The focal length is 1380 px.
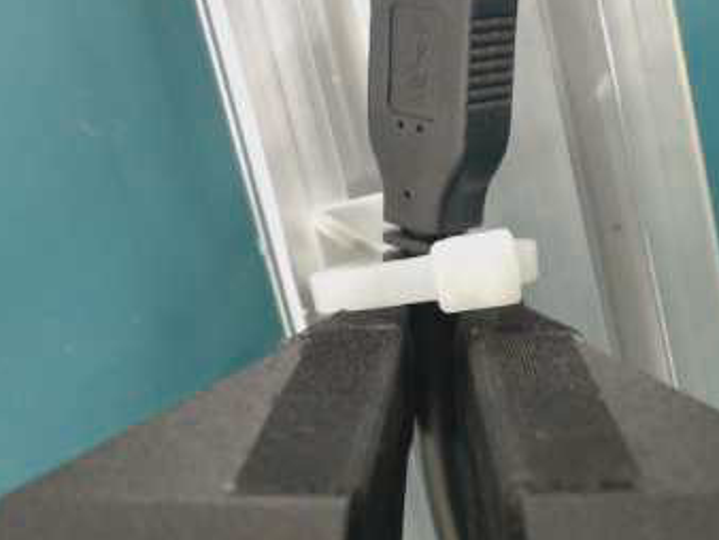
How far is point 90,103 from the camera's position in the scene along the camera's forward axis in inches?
7.65

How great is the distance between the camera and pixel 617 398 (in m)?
0.107

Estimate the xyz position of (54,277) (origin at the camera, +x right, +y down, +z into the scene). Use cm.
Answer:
(-4.3, 0.1, 19.8)

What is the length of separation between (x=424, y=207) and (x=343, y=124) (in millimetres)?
36

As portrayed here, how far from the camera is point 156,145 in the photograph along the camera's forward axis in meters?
0.197

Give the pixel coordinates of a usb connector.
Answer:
(445, 64)

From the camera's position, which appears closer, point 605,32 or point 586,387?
point 586,387

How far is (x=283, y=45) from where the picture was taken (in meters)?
0.182

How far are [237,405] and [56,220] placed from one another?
97 millimetres

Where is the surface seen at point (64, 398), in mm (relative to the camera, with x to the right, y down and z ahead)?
(-42, 19, 202)

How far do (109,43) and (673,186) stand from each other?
0.080m

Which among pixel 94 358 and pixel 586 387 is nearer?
pixel 586 387

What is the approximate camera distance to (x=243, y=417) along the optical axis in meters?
0.104

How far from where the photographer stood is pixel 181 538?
7.8 centimetres

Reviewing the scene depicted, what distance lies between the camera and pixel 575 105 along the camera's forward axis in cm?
19.0

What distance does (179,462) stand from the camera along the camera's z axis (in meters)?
0.092

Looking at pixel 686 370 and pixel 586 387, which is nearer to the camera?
pixel 586 387

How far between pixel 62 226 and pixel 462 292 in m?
0.077
